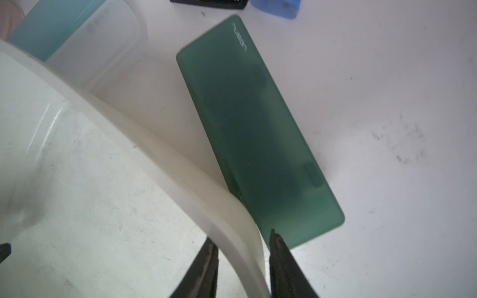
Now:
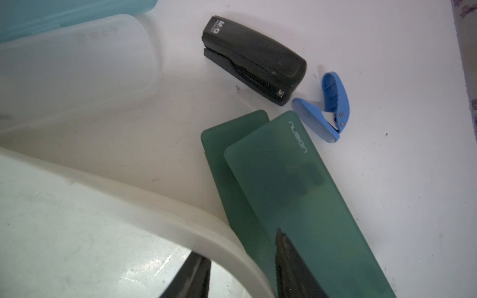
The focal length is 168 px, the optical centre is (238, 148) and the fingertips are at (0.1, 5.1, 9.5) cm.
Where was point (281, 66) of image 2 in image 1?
out of view
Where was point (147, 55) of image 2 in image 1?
[131, 20]
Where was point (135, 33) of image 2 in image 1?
[119, 7]
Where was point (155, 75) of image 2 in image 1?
[139, 33]
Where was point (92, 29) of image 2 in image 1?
[94, 18]
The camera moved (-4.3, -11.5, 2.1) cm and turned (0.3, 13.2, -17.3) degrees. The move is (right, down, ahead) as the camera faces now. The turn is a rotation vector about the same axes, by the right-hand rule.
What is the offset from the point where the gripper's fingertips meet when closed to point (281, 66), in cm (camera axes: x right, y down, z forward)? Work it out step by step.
In image 1: out of view, so can't triangulate
Depth: about 15.6 cm
Right of the camera: about 4.0 cm
Down from the camera: about -7.1 cm
Offset = (right, down, depth) - fingertips = (4.0, -7.1, 15.6) - (0.1, 5.1, 9.5) = (3.9, -12.2, 6.1) cm
Would closing now pinch that exact spot? no
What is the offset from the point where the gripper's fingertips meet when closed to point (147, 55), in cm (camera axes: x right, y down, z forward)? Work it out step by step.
In image 1: (131, 20)
Lens distortion: small
With the camera's turn undone = (131, 20) rotated by (-0.3, -13.2, 17.3) degrees = (122, -36)
Parallax in y = -36 - 55 = -91 px
Pixels from centre = -36 - 148 = -184 px
Depth = (focal length * move down - pixels from centre * move ahead) / parallax = (168 * (-11.5) - (-184) * 2.1) / (-91) = (-1932 - (-386.4)) / (-91) = -1545.6 / (-91) = 17.0 cm
Right of the camera: about -9.4 cm
Down from the camera: about -8.8 cm
Offset = (right, down, depth) - fingertips = (-9.4, -8.8, 17.0) - (0.1, 5.1, 9.5) = (-9.5, -13.9, 7.5) cm
Would closing now pinch that exact spot? no
